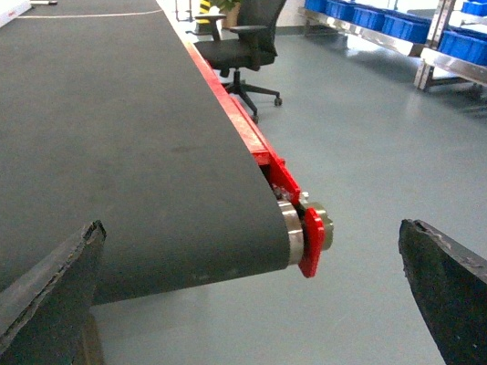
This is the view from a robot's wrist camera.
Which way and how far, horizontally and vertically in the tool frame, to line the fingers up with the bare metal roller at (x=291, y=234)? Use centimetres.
Right: 8 cm, then down: 24 cm

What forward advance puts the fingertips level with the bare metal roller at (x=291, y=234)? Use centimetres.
26 cm

